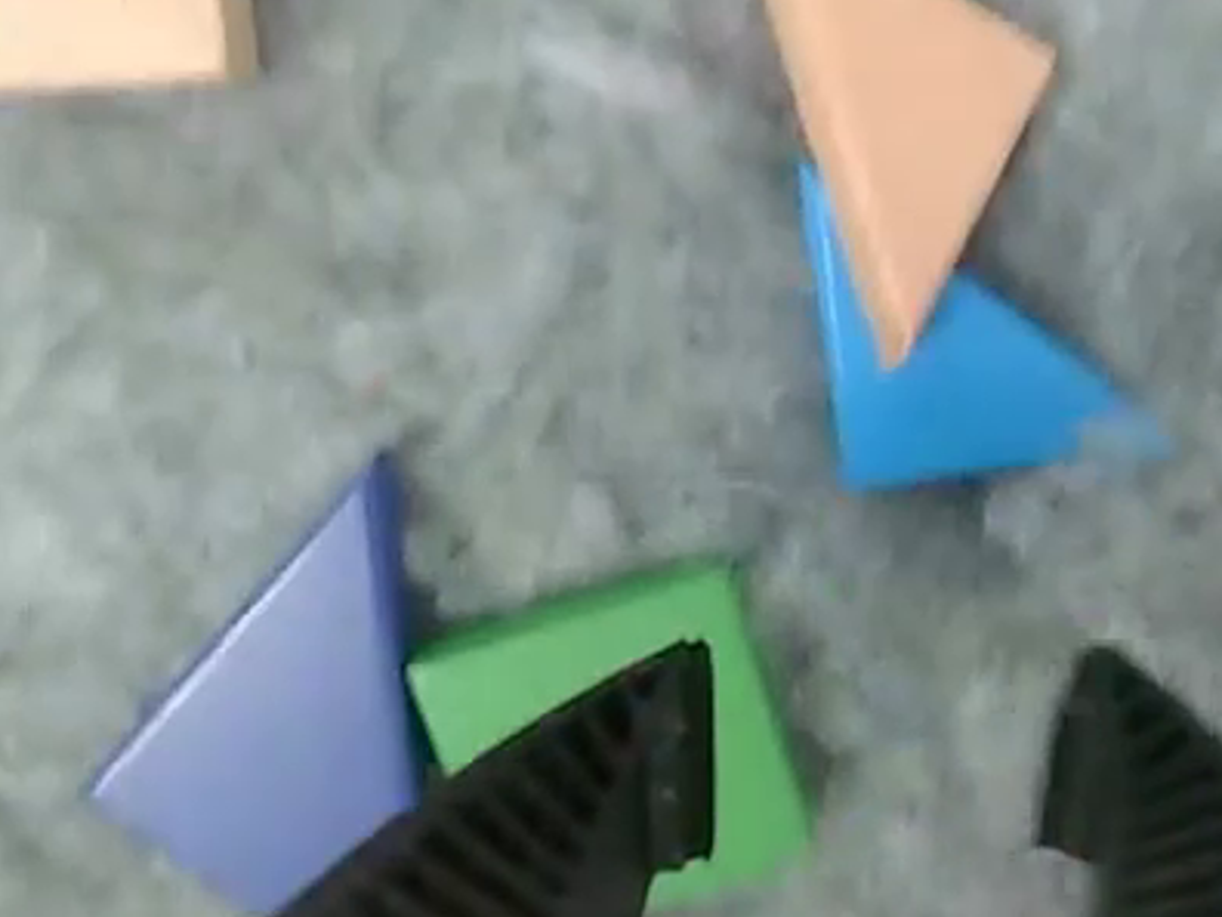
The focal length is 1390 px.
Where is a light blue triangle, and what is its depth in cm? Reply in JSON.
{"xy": [992, 396], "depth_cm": 14.2}
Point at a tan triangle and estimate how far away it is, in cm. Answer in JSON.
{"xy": [914, 81], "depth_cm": 13.4}
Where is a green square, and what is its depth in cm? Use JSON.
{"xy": [492, 680], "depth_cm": 14.7}
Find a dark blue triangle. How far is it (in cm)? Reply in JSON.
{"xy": [279, 757], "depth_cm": 15.0}
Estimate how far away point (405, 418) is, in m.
0.149
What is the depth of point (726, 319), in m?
0.148
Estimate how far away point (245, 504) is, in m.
0.150
